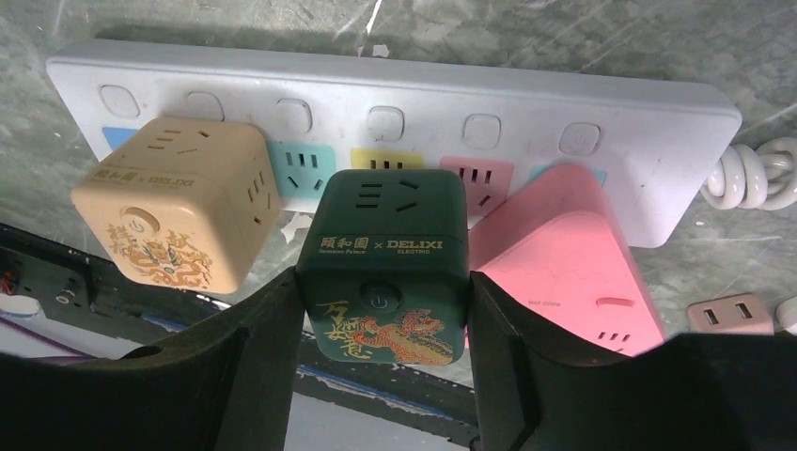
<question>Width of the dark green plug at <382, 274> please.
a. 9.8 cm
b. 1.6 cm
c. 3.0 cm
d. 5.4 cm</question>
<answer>d</answer>
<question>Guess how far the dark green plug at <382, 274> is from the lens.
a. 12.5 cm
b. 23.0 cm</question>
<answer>a</answer>
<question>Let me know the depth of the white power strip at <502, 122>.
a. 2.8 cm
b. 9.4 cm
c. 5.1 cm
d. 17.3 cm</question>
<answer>d</answer>
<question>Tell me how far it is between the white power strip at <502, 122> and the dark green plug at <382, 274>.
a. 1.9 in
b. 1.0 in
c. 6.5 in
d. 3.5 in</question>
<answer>d</answer>
